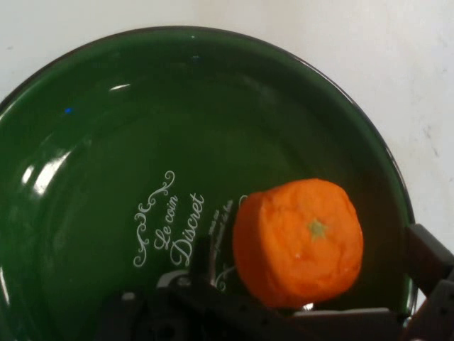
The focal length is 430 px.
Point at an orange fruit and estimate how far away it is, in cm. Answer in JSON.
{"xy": [298, 242], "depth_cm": 18.9}
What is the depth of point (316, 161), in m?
0.249
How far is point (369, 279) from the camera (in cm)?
22.6
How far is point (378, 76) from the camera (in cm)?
28.1
